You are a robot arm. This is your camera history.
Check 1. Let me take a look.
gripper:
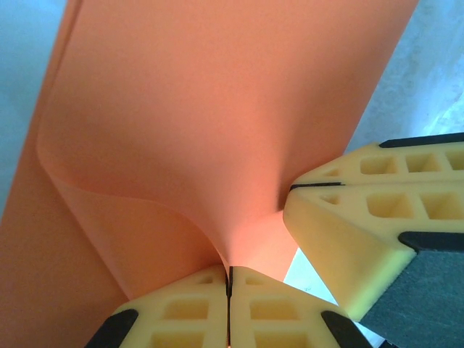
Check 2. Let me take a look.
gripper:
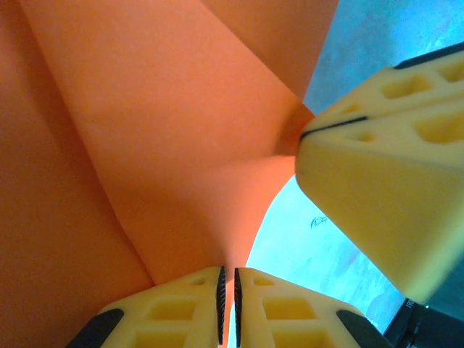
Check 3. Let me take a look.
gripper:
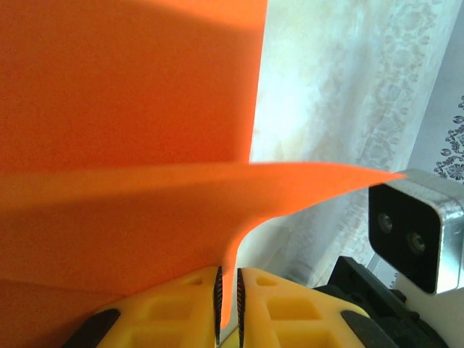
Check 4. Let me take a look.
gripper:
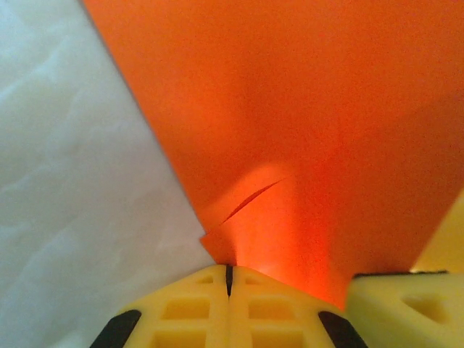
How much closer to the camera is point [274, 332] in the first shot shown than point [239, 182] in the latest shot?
0.023 metres
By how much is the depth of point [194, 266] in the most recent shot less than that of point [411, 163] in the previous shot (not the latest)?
0.456 metres
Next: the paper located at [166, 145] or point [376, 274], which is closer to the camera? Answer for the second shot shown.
The paper located at [166, 145]
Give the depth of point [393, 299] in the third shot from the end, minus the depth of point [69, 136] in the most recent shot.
0.228 metres
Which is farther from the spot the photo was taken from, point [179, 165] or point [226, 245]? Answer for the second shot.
Point [226, 245]
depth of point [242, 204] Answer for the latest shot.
About 0.083 metres
